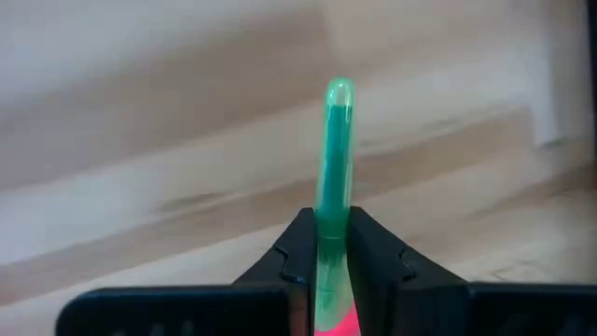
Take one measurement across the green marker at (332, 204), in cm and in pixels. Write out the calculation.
True size ≈ 1.1 cm
Edges: (316, 204), (349, 205)
Size in the image = sqrt((349 - 316)^2 + (205 - 204)^2) = 33 px
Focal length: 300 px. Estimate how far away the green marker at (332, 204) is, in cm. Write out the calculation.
Distance from the camera = focal length * true size / size in the image = 300 * 1.1 / 33 = 10.0 cm
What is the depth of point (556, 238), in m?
0.140
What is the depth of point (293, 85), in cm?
11.5
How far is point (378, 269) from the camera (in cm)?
6.6
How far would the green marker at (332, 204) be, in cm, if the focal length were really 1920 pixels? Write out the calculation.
Distance from the camera = focal length * true size / size in the image = 1920 * 1.1 / 33 = 64.0 cm
